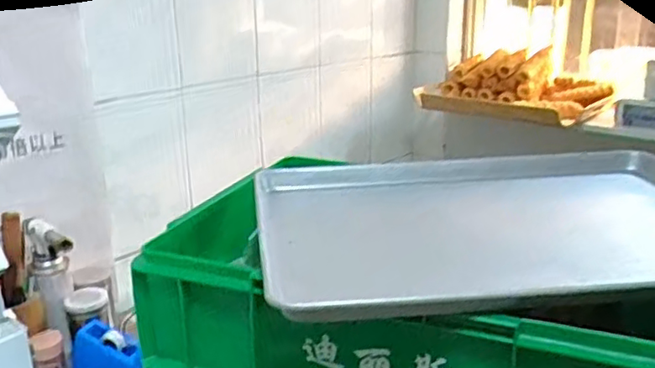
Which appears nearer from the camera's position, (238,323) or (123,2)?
(238,323)

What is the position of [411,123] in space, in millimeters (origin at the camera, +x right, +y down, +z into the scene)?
(236, -170, 1734)

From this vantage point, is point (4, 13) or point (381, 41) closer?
point (4, 13)

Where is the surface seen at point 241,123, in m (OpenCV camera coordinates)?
(-0.182, -0.129, 1.312)

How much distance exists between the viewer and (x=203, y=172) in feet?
4.156

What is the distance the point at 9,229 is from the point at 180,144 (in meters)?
0.371

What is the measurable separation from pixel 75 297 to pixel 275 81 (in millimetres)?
608

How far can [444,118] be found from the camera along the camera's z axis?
1634 millimetres

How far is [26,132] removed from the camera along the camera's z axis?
99.7 centimetres

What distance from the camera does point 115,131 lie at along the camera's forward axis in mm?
1100

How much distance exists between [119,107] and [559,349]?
84.8cm

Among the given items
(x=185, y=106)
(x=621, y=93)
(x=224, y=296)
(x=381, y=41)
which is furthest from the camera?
(x=381, y=41)

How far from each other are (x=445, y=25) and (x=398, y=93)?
8.59 inches

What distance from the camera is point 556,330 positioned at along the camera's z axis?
531 mm

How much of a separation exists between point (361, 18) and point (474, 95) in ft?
1.133

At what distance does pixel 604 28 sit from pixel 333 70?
715 mm

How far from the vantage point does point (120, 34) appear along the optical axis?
3.506ft

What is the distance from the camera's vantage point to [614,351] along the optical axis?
51.5 cm

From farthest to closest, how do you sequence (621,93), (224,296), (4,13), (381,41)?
(381,41) > (621,93) > (4,13) > (224,296)

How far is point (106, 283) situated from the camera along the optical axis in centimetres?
106.7

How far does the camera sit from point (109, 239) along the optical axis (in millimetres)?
1130

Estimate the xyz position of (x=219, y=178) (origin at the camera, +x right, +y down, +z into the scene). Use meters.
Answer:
(-0.227, -0.011, 1.303)

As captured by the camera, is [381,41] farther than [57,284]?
Yes
